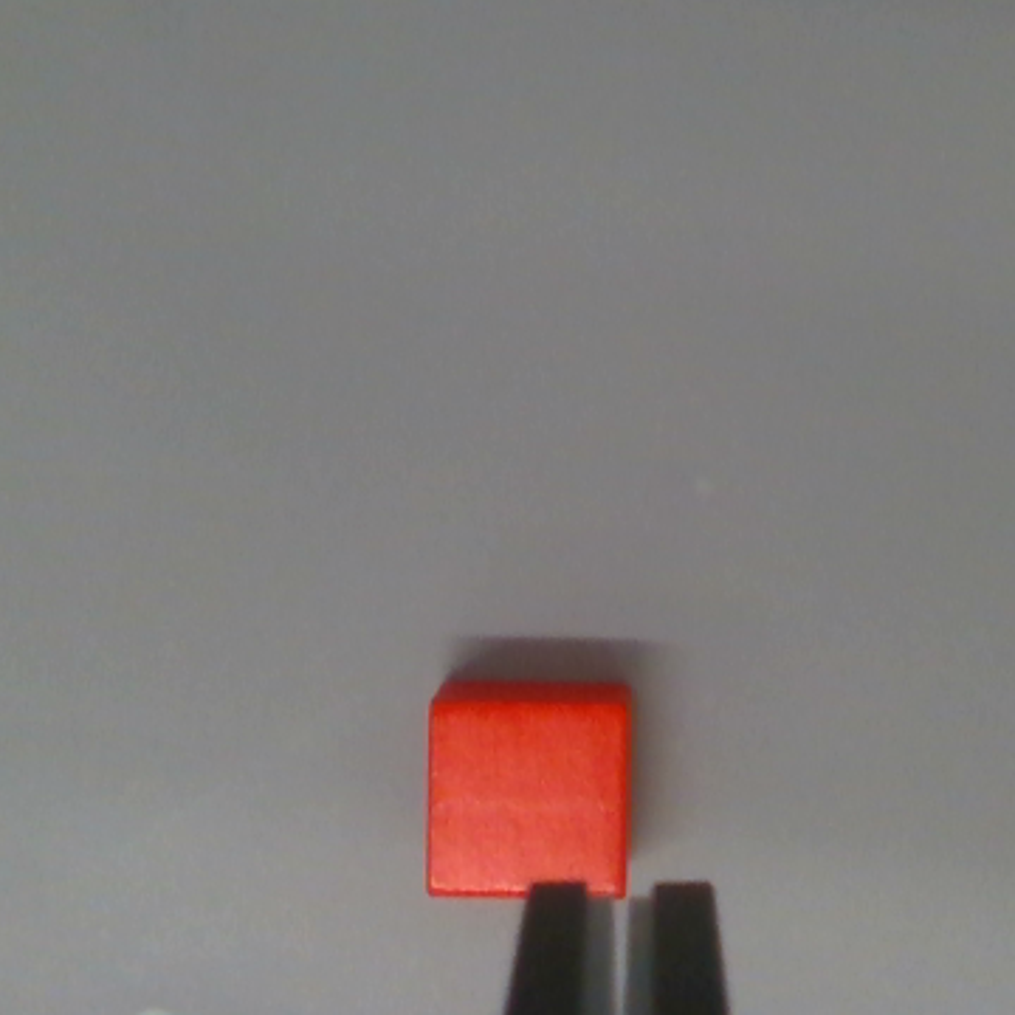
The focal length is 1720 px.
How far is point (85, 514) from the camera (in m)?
0.402
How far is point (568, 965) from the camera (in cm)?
12.9
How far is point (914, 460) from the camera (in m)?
0.395
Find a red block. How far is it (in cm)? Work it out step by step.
Location: (531, 759)
Opposite edges: (429, 789), (627, 789)
Size in pixels = 627 - 429 = 198 px
Actual size: about 4.3 cm
Distance = focal length * actual size / size in pixels = 1720 * 4.3 / 198 = 37.4 cm
